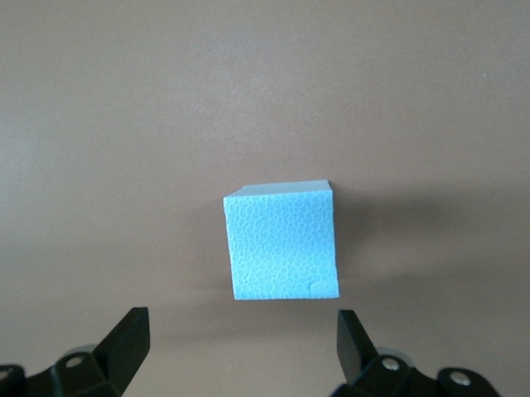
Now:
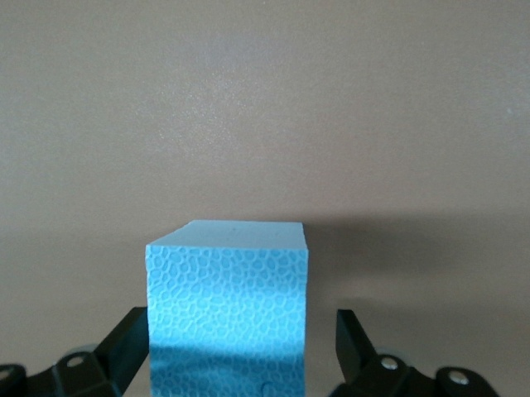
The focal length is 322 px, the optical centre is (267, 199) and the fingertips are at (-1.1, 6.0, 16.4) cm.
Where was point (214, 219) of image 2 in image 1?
[261, 183]
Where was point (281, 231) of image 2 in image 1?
[313, 185]
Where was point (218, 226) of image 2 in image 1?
[266, 186]
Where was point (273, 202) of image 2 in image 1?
[304, 165]
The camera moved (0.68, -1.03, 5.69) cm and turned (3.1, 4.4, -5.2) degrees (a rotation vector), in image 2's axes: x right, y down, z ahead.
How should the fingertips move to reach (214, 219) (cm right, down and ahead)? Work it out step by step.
In image 1: (261, 183)
Lens distortion: small
With the camera's turn undone = (261, 183) rotated by (-3.1, -4.4, 5.2) degrees = (237, 199)
Disparity in x = 237 - 214 = 23 px
Pixels from centre = 237 - 267 = -30 px
Depth = (focal length * move right - pixels from centre * move ahead) / disparity = (322 * 0.68 - (-30) * 5.69) / 23 = (218.96 - (-170.7)) / 23 = 389.66 / 23 = 16.9 cm
Right of the camera = (x - centre x) * depth / focal length = (214 - 267) * 16.9 / 322 = -2.8 cm
Down from the camera = (y - centre y) * depth / focal length = (219 - 199) * 16.9 / 322 = 1.0 cm
From the fingertips = (right, down, depth) - fingertips = (-2.8, 1.0, 16.9) - (-1.1, 6.0, 16.4) = (-1.7, -5.0, 0.5) cm
Would closing now pinch that exact spot? no
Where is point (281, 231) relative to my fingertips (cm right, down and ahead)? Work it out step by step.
In image 1: (313, 185)
Lens distortion: small
With the camera's turn undone = (313, 185) rotated by (-3.1, -4.4, 5.2) degrees = (288, 206)
Disparity in y = 206 - 231 = -25 px
Pixels from centre = 206 - 199 = 7 px
Depth = (focal length * move down - pixels from centre * move ahead) / disparity = (322 * (-1.03) - 7 * 5.69) / (-25) = (-331.66 - 39.83) / (-25) = -371.49 / (-25) = 14.9 cm
Right of the camera = (x - centre x) * depth / focal length = (281 - 267) * 14.9 / 322 = 0.6 cm
Down from the camera = (y - centre y) * depth / focal length = (231 - 199) * 14.9 / 322 = 1.5 cm
From the fingertips = (right, down, depth) - fingertips = (0.6, 1.5, 14.9) - (-1.1, 6.0, 16.4) = (1.7, -4.5, -1.5) cm
Would closing now pinch that exact spot? no
